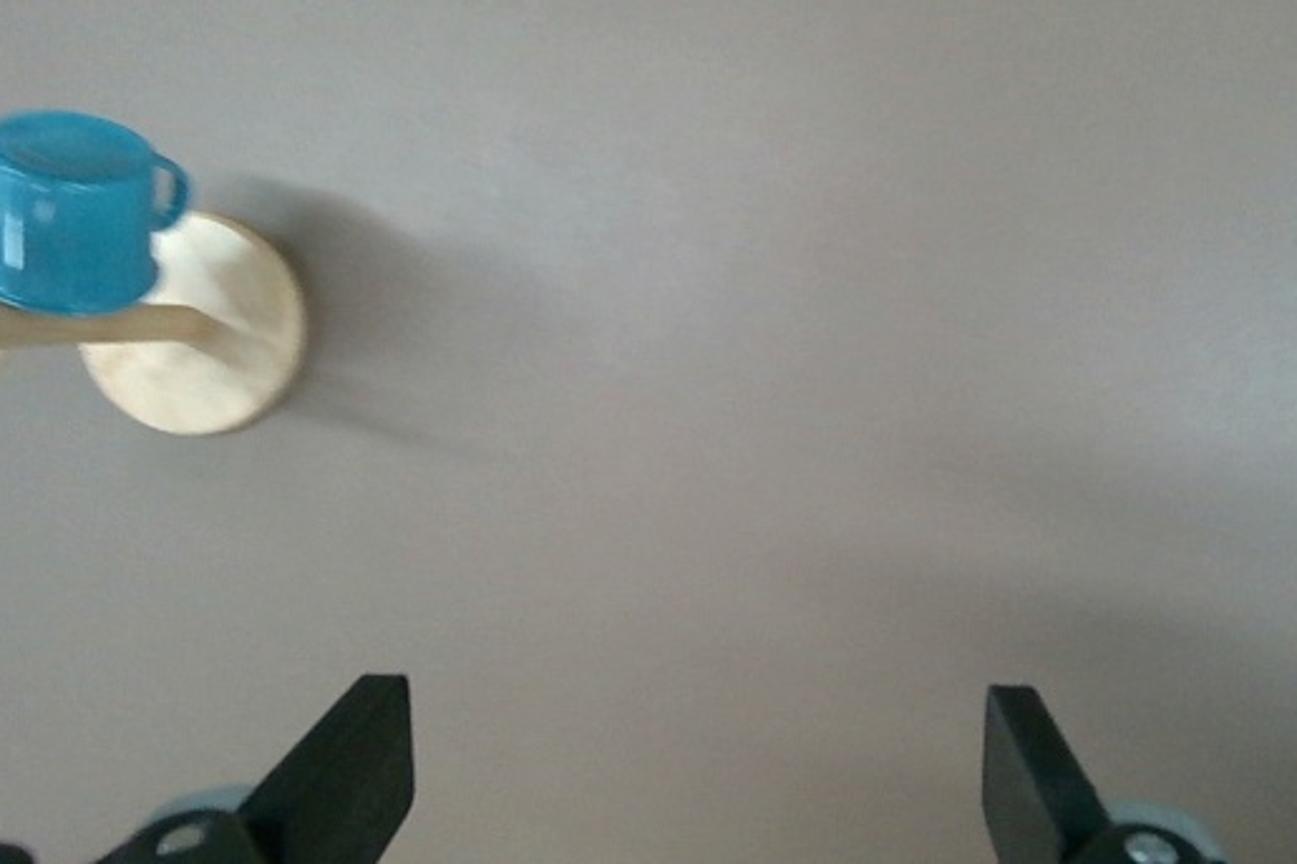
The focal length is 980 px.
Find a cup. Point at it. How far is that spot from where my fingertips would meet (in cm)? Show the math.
Where the fingertips would meet: at (699, 740), depth ~ 16.4 cm
Cup: at (74, 190), depth ~ 41.0 cm
Ahead = object depth - fingertip depth = 41.0 - 16.4 = 24.6 cm
Right of the fingertips ~ -28.1 cm
Down from the fingertips ~ -13.9 cm
Distance = sqrt(ahead**2 + right**2 + down**2) = sqrt(24.6**2 + (-28.1)**2 + (-13.9)**2) = 39.8 cm
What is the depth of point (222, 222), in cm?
56.0
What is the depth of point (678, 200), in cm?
55.9
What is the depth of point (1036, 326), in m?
0.556
